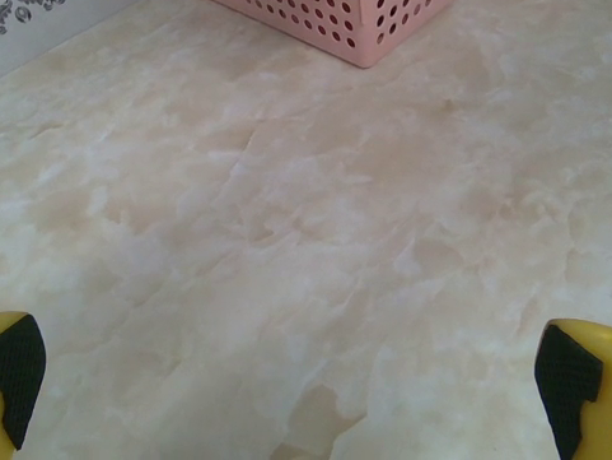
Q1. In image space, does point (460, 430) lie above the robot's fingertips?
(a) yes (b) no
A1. (b) no

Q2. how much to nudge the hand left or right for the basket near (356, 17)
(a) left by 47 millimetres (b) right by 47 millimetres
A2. (b) right by 47 millimetres

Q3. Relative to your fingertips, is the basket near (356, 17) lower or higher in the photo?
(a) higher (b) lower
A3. (a) higher

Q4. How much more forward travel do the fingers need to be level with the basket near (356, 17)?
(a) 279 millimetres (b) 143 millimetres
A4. (a) 279 millimetres

